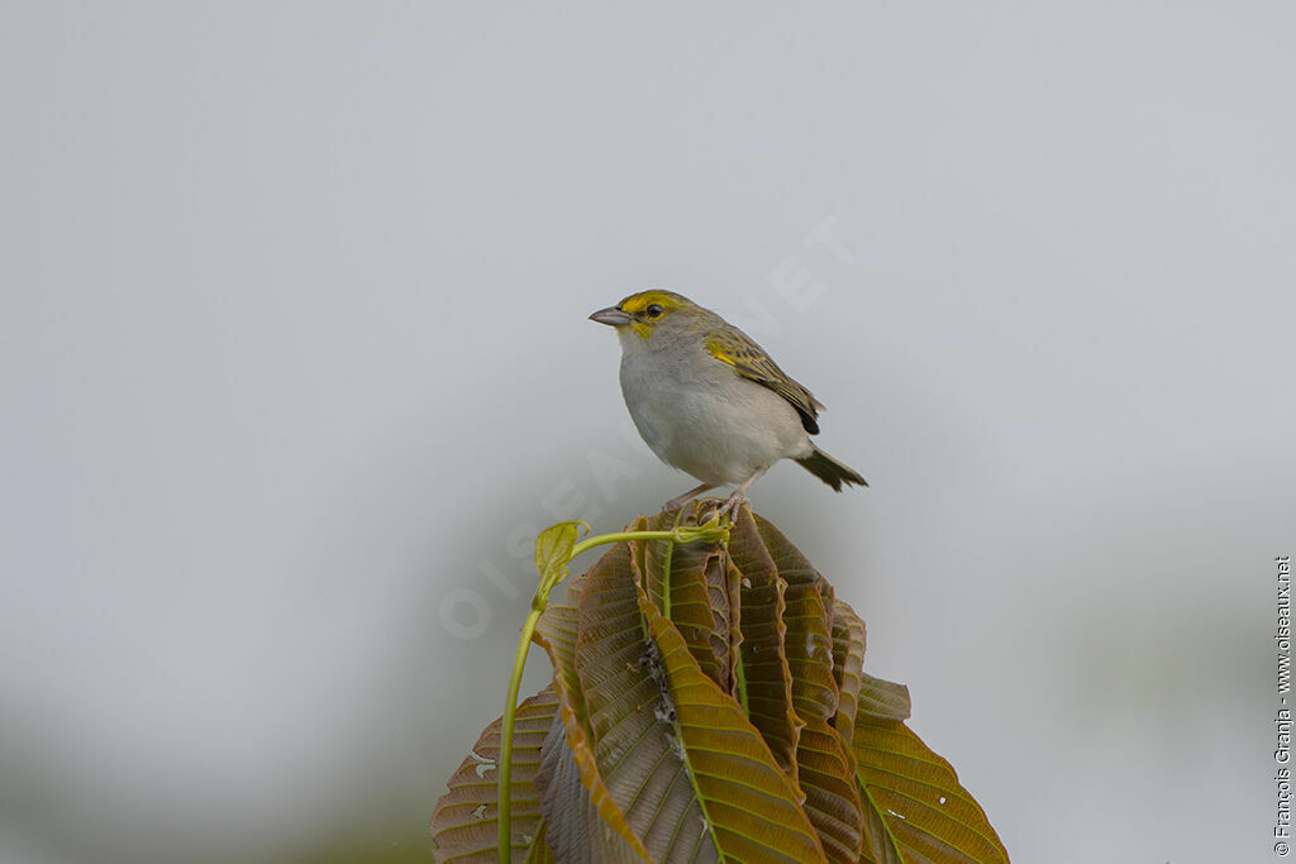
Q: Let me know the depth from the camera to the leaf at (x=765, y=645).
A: I'd estimate 51 cm.
